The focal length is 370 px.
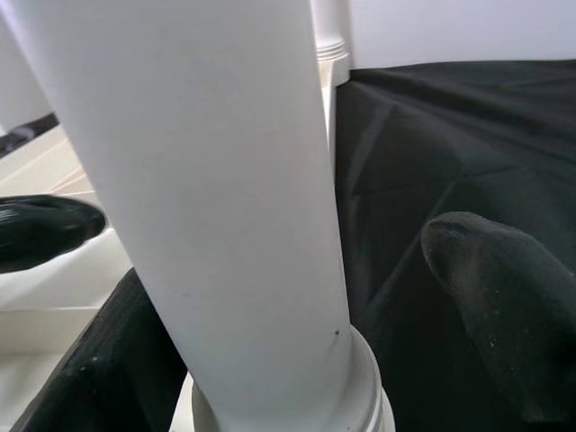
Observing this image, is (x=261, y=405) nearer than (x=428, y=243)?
Yes

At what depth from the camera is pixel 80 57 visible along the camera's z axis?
0.163 feet

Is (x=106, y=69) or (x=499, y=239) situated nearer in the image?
(x=106, y=69)

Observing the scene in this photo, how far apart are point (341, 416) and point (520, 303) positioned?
0.128ft

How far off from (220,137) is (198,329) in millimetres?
32

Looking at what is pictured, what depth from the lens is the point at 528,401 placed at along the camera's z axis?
0.062 meters

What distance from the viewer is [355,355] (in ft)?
0.250

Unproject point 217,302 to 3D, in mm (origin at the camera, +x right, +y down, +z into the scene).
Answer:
(-11, 14, 58)

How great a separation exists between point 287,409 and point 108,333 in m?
0.034

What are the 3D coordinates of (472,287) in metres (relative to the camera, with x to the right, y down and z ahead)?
(0.038, 0.016, 0.075)

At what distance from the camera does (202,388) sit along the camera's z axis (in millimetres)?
70

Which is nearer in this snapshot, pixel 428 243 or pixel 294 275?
pixel 294 275

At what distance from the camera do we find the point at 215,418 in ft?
0.235

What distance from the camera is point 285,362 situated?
6.2cm

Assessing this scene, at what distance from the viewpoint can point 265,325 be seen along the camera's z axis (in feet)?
0.194

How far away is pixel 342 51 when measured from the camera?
1.867ft

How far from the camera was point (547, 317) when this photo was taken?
60 millimetres

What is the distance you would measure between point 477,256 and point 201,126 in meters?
0.061

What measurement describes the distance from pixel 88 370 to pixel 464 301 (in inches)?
2.86

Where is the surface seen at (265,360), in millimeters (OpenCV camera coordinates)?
(-4, 25, 62)
